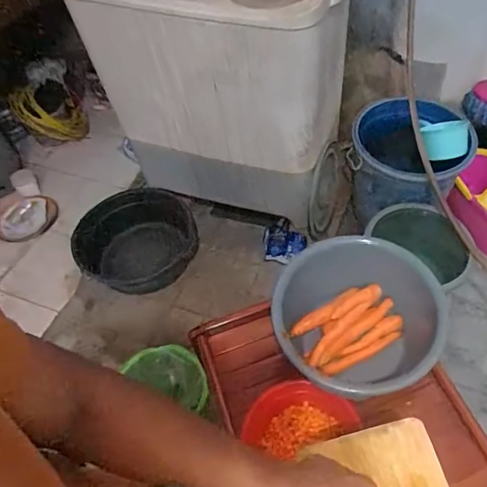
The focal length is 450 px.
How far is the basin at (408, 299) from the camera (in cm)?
83.8
